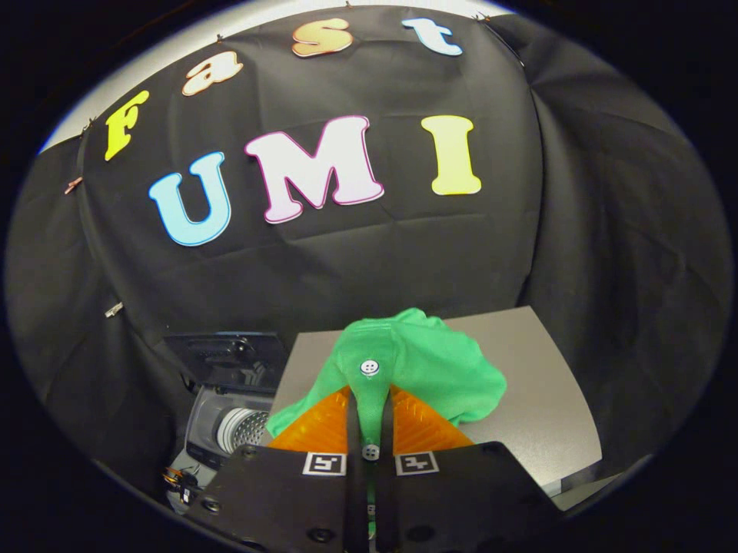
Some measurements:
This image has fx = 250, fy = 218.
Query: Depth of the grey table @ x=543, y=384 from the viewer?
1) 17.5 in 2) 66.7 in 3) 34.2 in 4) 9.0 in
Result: 4
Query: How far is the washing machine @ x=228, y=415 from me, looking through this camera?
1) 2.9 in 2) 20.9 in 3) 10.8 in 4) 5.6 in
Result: 2
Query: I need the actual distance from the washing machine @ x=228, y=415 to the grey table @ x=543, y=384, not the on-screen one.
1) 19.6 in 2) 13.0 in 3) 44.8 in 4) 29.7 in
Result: 4
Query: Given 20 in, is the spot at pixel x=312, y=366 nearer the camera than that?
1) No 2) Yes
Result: 2
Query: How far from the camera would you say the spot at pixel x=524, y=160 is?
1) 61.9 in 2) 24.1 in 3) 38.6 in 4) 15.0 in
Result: 2
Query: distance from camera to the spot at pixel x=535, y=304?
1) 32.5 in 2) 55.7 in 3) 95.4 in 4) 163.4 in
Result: 1
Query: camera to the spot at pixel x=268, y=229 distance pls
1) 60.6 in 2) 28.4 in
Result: 2
